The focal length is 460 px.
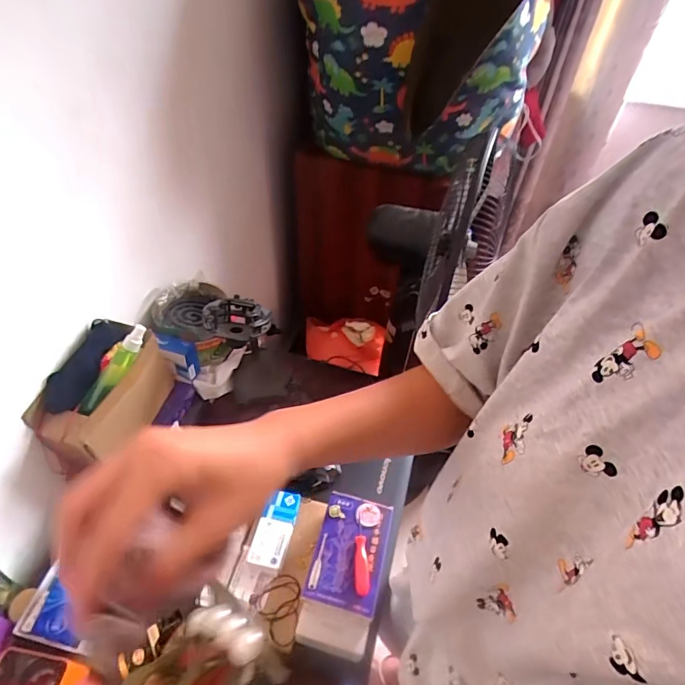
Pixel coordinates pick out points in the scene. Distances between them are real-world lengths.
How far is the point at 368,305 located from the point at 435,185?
1.347 feet

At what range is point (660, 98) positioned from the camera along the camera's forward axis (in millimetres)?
1601

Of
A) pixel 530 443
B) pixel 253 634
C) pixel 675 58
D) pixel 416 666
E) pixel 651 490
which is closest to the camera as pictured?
pixel 253 634

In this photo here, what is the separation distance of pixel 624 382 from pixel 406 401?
164 millimetres

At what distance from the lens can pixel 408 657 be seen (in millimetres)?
466

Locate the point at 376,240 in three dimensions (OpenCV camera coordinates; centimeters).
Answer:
(7.0, -21.0, 95.2)

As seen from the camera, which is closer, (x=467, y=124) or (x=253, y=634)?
(x=253, y=634)

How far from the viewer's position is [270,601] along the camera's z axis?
641mm

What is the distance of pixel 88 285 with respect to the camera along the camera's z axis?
1150 millimetres

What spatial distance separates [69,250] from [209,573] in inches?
38.77

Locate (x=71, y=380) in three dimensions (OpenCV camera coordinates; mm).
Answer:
(-387, 55, 661)

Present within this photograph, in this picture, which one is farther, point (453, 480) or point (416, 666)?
point (416, 666)

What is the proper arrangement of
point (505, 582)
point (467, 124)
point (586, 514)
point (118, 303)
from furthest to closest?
point (118, 303) → point (467, 124) → point (505, 582) → point (586, 514)

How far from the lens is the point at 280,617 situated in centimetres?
62.8

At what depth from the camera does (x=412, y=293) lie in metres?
1.000

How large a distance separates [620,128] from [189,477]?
6.369 ft

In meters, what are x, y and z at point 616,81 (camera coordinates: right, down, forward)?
(0.910, -0.867, 1.541)

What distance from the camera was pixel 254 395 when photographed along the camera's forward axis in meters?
0.918

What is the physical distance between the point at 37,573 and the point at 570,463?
864 mm

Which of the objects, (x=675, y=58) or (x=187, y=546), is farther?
(x=675, y=58)

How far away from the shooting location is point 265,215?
1.290 metres

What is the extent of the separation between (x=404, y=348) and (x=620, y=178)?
35.53 inches

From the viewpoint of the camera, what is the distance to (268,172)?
1.144 metres
